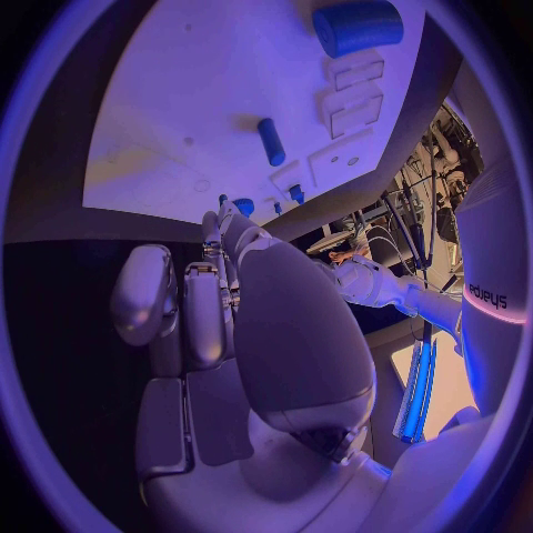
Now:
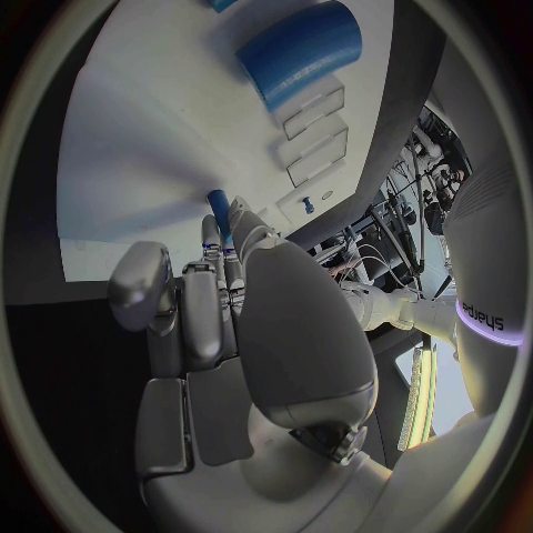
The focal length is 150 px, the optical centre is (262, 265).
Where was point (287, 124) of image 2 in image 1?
[338, 76]
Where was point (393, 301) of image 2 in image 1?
[401, 284]
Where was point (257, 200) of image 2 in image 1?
[293, 148]
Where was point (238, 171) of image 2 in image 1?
[286, 111]
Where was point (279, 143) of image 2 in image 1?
[326, 93]
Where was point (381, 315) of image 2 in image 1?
[388, 295]
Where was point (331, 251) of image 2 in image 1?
[339, 236]
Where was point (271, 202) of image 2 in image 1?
[304, 155]
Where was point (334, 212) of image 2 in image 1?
[354, 186]
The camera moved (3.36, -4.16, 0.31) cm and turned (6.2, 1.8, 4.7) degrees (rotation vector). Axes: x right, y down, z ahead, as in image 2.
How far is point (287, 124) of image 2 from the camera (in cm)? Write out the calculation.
Same point in image 1: (338, 76)
Lens distortion: too large to triangulate
Depth by eye ~ 9.2 cm
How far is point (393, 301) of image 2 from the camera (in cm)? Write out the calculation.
Same point in image 1: (401, 284)
Lens distortion: too large to triangulate
Depth by eye ~ 39.1 cm
